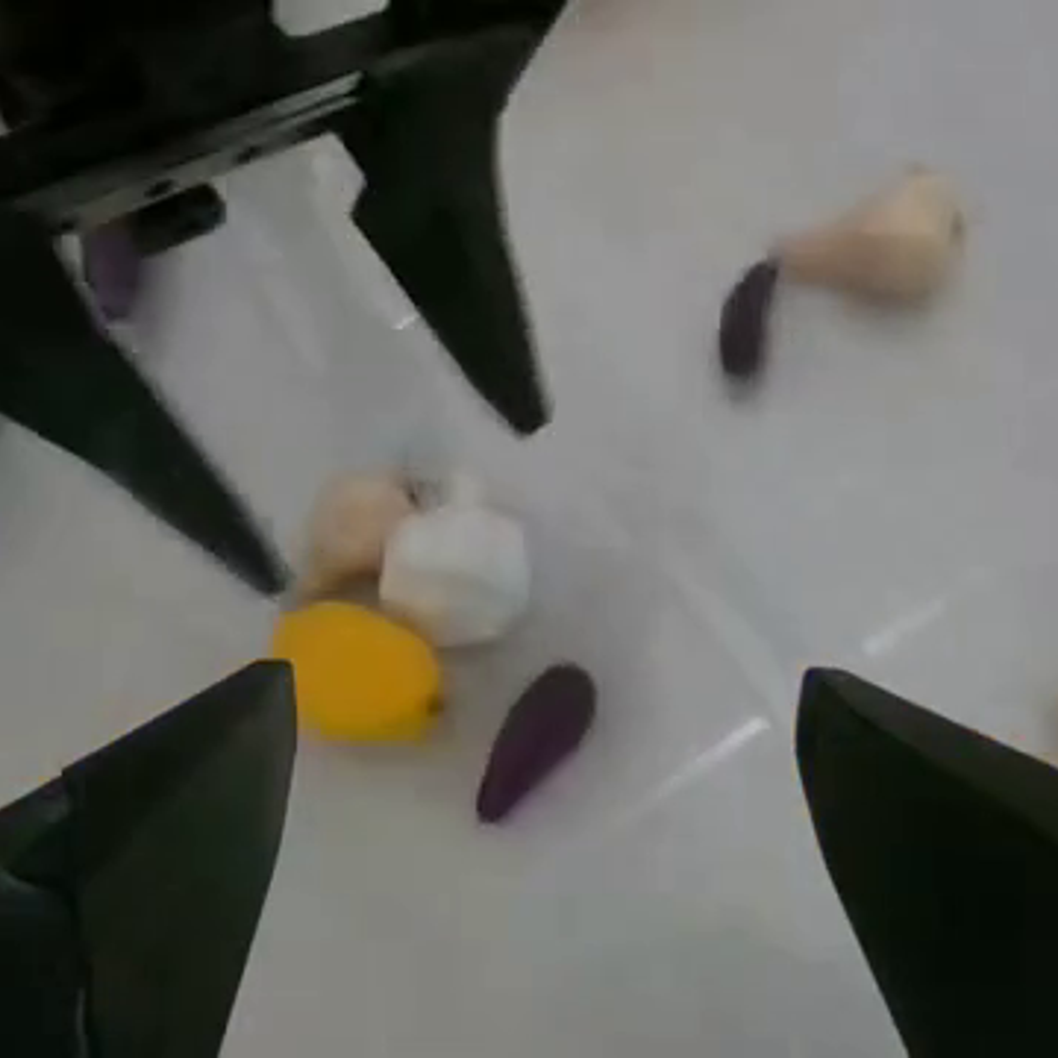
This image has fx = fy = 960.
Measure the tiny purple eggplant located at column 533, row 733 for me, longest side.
Best guess, 6 cm.
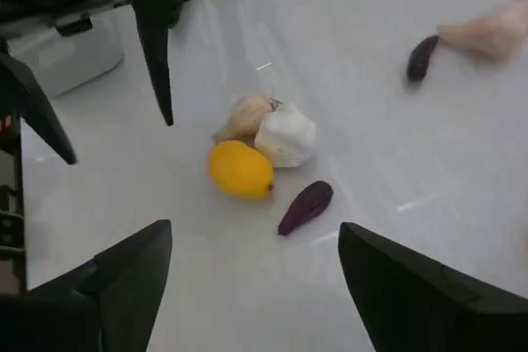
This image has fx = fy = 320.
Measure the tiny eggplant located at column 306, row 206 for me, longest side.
Best guess, 6 cm.
